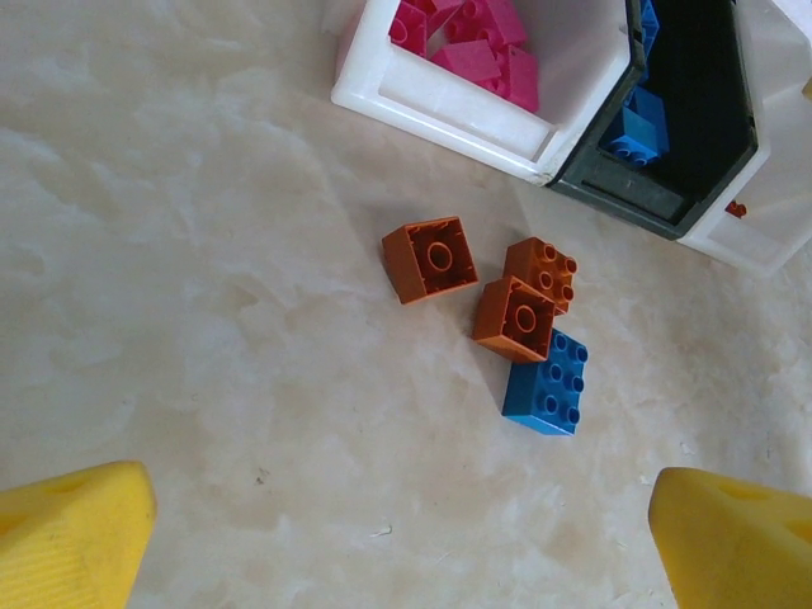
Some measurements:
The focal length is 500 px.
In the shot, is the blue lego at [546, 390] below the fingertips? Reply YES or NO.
NO.
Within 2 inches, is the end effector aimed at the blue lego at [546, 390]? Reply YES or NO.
NO.
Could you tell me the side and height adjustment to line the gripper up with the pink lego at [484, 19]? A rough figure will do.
Right: 2 inches and up: 4 inches.
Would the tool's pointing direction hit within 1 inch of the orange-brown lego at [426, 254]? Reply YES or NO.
YES.
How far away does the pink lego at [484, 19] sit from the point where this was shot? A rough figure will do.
~10 inches.
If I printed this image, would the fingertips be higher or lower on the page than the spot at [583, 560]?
Higher.
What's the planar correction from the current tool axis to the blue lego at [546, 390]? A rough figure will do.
Right: 3 inches and down: 3 inches.
